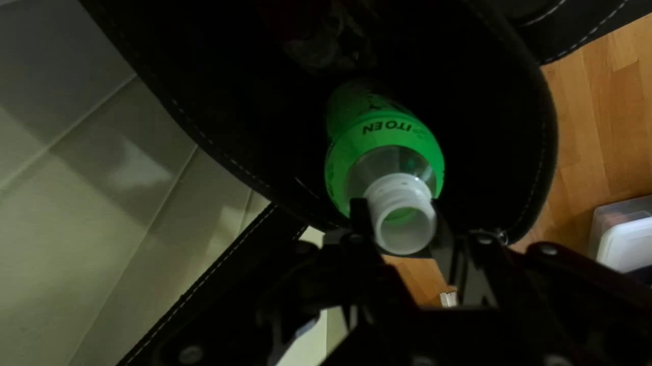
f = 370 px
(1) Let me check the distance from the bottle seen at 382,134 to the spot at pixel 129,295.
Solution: 8 in
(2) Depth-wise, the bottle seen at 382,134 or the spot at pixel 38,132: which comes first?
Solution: The bottle seen at 382,134
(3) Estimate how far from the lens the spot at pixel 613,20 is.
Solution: 8 in
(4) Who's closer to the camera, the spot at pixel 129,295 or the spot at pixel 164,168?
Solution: The spot at pixel 129,295
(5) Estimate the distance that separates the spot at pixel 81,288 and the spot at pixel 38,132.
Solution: 4 in
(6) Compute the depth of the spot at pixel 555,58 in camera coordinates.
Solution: 8 in
